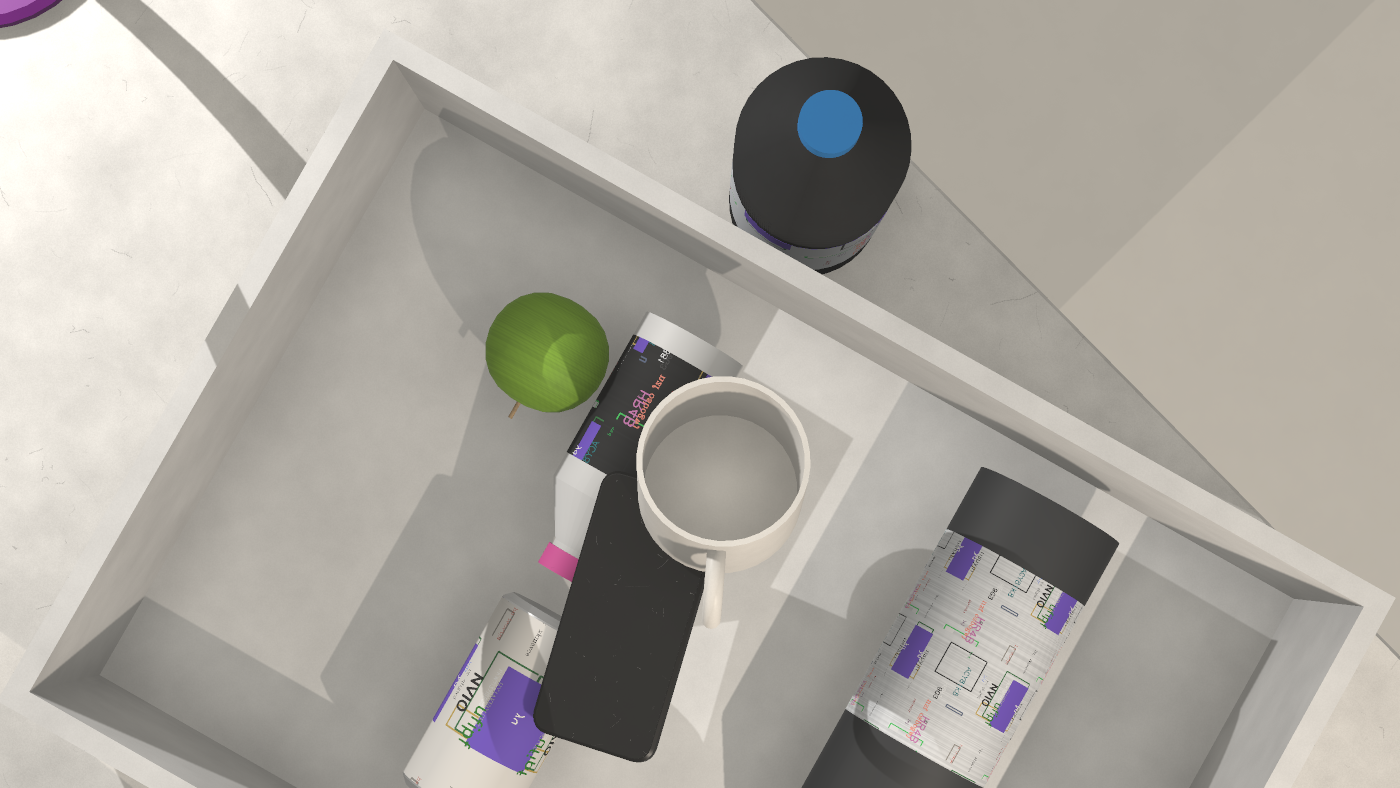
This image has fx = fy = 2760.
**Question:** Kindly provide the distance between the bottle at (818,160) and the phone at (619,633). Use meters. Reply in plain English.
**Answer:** My estimate is 0.32 m.

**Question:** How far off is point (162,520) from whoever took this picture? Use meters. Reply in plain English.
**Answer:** It's 1.51 m away.

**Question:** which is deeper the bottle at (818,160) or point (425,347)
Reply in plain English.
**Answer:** Probably point (425,347).

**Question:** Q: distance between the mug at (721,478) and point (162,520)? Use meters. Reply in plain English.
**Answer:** Somewhere around 0.31 m.

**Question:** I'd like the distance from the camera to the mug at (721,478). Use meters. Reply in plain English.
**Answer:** About 1.50 m.

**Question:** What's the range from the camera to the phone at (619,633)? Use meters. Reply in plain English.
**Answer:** It's roughly 1.50 m from the lens.

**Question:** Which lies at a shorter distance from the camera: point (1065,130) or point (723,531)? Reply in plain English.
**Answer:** Point (723,531) is nearer the lens.

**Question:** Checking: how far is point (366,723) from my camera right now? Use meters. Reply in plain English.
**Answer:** Around 1.58 m.

